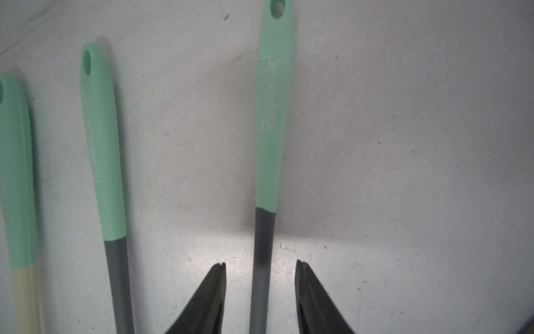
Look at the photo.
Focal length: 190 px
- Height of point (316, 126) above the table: 0.0 cm.
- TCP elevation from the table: 2.3 cm.
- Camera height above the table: 11.1 cm.
